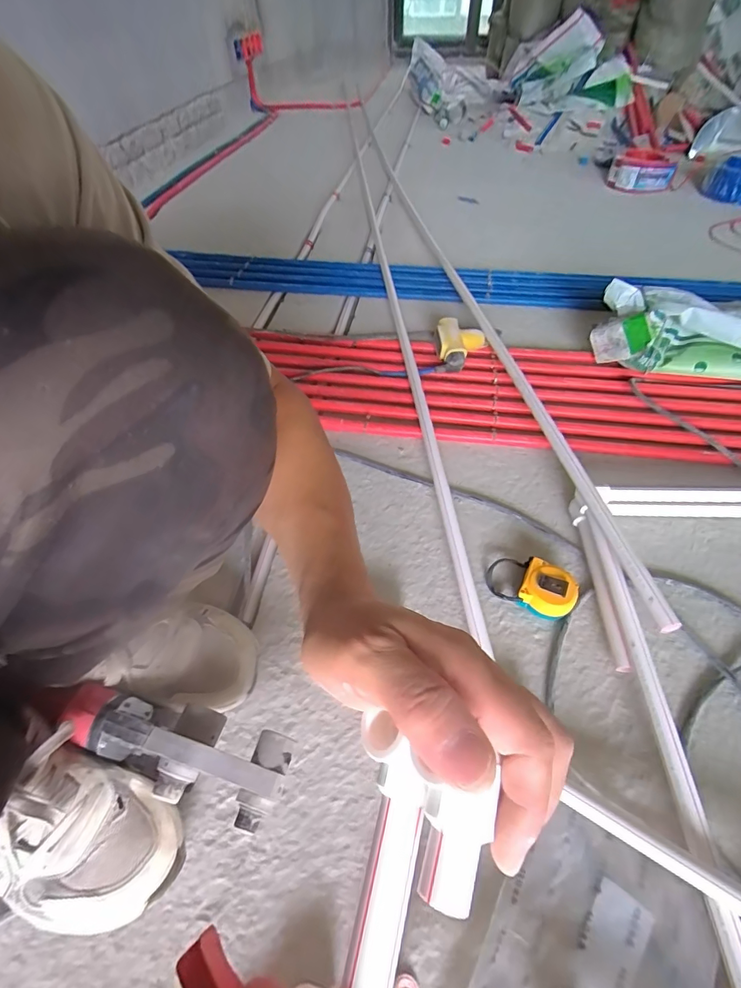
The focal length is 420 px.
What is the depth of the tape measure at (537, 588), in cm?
52.7
